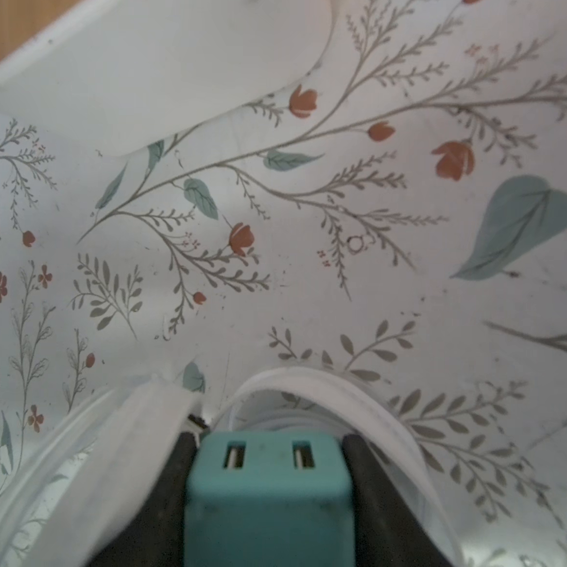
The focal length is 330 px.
> Is it wrong to say the teal adapter at pixel (269, 513) isn't to the right of the wooden lid at pixel (0, 13)?
yes
> Someone meant to say 'the right one' of the wooden lid at pixel (0, 13) and the teal adapter at pixel (269, 513), as the camera sees them, but said 'the left one' by mistake. Which did they intend, the teal adapter at pixel (269, 513) or the wooden lid at pixel (0, 13)?
the teal adapter
